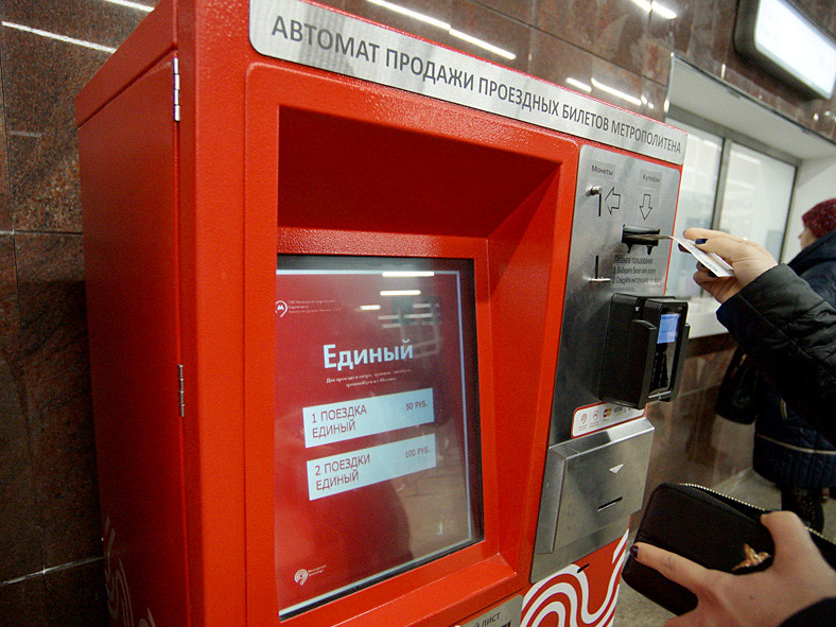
<question>How long is the metal panel at 607,265, measured along its longest visible side?</question>
<answer>43.8 cm</answer>
<question>Is the metal panel at 607,265's width bigger than 6.2 cm?</question>
<answer>yes</answer>
<question>How far does the camera sit from the metal panel at 607,265?</question>
<answer>88.3 cm</answer>
